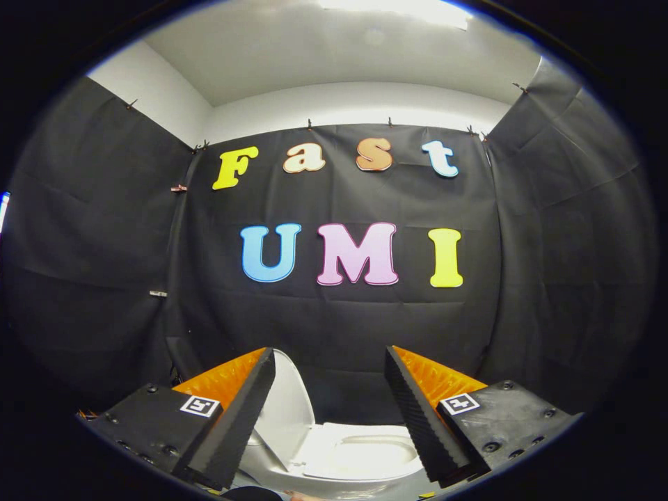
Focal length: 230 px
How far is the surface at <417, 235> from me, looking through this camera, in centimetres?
97.6 cm or so.
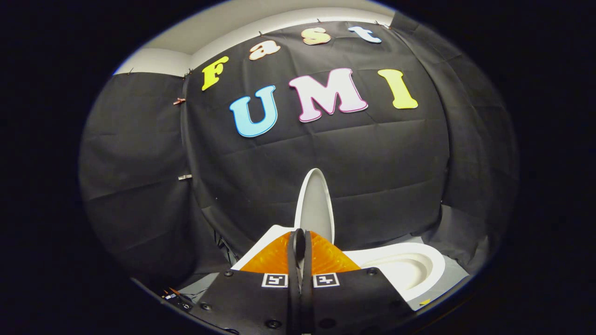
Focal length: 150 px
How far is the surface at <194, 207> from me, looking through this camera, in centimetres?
93.0 cm or so.
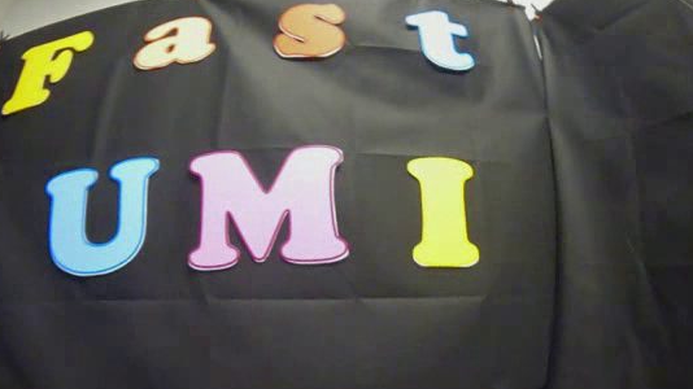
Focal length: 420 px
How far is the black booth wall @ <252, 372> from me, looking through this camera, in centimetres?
78.4 cm or so.
